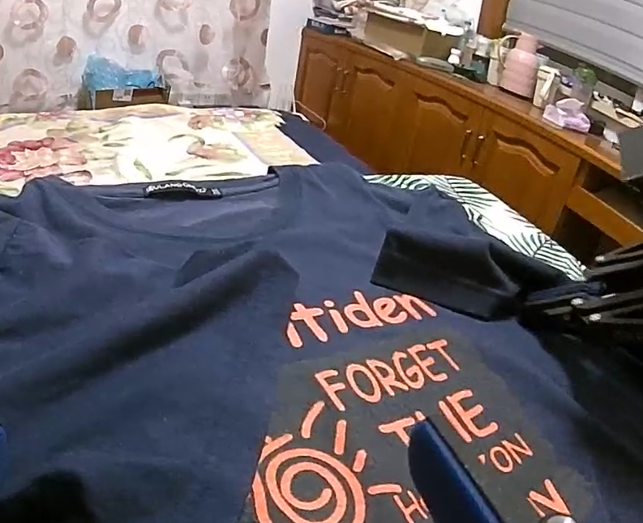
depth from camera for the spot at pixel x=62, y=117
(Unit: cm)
Depth: 120.9 centimeters.
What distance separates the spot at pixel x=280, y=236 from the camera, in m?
Around 0.345 meters.
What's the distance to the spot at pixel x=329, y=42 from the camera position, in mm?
The depth is 2092 millimeters.
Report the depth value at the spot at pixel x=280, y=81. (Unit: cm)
It's 228.5 centimeters away.
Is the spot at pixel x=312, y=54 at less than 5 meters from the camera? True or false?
true
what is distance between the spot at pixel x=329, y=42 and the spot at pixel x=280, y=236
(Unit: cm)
~199.1 centimeters
